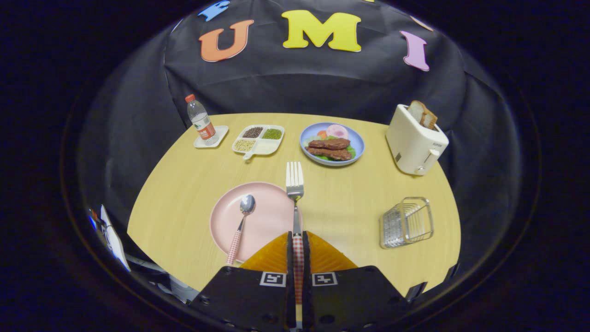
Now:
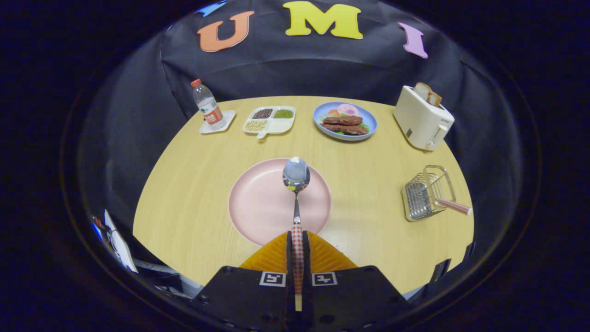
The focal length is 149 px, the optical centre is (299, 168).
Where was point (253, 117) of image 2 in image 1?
[243, 136]
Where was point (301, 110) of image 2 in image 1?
[290, 131]
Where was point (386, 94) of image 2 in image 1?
[381, 112]
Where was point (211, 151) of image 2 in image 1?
[202, 166]
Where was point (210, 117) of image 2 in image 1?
[203, 133]
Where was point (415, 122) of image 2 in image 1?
[405, 146]
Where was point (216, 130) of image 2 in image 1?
[208, 146]
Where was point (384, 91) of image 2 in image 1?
[380, 108]
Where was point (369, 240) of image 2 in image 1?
hidden
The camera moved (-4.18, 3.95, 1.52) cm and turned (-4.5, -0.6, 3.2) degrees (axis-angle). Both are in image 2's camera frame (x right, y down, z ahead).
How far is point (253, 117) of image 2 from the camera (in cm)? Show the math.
In image 1: (243, 136)
Lens distortion: too large to triangulate
Depth by eye ≈ 45.8 cm
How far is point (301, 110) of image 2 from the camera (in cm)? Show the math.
In image 1: (290, 131)
Lens distortion: too large to triangulate
Depth by eye ≈ 49.4 cm
